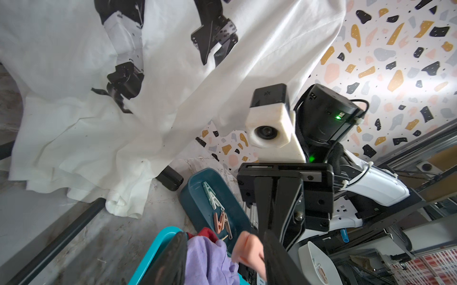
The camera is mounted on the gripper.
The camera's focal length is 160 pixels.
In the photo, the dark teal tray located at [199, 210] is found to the left of the gripper.
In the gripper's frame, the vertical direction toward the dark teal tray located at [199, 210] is down.
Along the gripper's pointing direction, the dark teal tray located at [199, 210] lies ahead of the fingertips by 23.8 cm.
